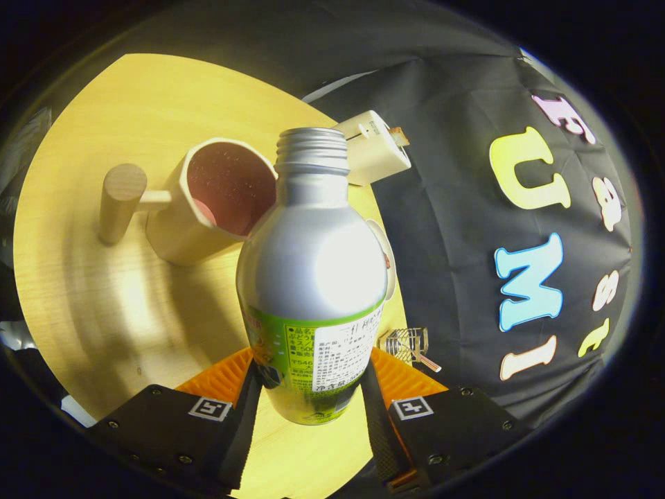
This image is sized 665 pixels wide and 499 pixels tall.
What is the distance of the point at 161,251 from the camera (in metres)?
0.18

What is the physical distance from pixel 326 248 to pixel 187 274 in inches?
8.15

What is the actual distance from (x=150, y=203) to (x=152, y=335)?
0.15m

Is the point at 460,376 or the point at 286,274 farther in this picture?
the point at 460,376

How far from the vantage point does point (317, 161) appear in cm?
7.5

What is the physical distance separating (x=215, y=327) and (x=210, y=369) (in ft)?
0.44

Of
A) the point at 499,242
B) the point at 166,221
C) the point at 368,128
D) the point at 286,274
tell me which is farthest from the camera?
the point at 499,242

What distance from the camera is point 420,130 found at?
70.6cm

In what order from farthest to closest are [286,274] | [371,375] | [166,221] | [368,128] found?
1. [368,128]
2. [166,221]
3. [371,375]
4. [286,274]

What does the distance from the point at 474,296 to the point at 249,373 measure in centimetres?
78.3

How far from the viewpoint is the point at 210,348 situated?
19.8cm

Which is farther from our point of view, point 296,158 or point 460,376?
point 460,376

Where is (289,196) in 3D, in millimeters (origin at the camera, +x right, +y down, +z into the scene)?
(-16, -23, 80)

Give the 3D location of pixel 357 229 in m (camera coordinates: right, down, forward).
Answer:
(0.009, -0.009, 0.082)

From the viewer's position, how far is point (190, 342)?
18.4 centimetres

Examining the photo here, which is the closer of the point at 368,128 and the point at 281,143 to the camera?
the point at 281,143

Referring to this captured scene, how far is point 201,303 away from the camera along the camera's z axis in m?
0.21

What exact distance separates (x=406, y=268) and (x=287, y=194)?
2.488ft

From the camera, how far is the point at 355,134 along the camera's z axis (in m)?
0.43

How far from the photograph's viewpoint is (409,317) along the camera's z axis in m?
0.77

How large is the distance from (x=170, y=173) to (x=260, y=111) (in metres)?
0.31

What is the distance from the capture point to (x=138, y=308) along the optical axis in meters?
0.15

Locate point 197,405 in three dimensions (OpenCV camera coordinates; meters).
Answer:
(-0.051, 0.070, 0.056)
